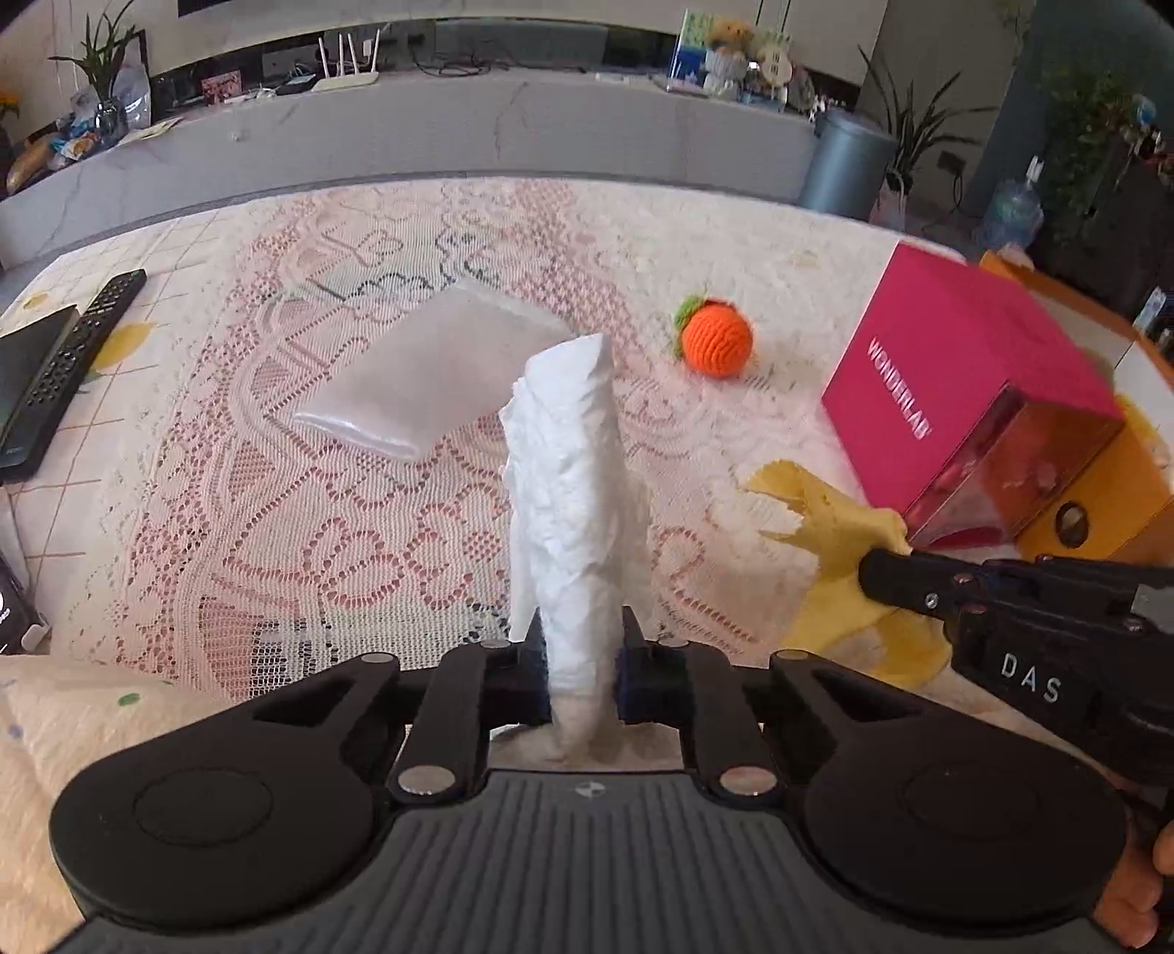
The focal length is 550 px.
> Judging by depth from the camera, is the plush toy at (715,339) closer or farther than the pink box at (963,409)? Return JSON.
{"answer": "farther"}
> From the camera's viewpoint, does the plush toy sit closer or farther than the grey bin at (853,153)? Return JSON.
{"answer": "closer"}
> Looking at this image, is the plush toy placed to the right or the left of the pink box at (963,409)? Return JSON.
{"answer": "left"}
